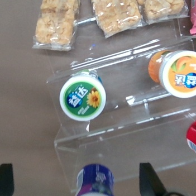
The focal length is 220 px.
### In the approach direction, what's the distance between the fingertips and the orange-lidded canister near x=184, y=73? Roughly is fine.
approximately 0.10 m

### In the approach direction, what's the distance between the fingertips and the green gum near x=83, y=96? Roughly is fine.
approximately 0.11 m

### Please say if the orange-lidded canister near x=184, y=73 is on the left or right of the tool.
right

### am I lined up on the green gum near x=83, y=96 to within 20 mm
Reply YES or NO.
NO

